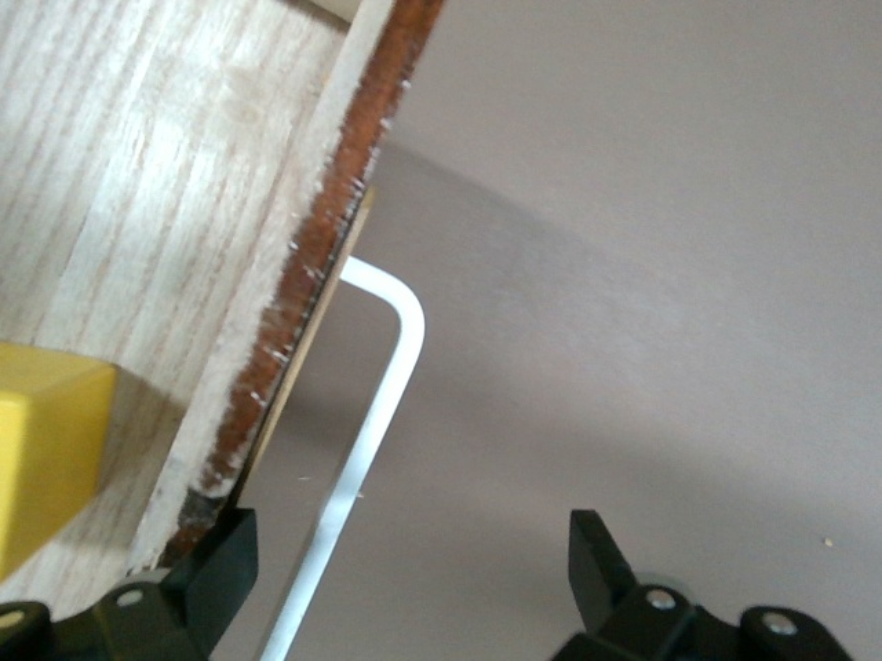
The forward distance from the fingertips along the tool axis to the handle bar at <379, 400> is 0.140m.
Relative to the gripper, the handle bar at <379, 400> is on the left.
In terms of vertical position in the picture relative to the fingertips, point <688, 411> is further up.
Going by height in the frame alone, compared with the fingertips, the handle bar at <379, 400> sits higher.
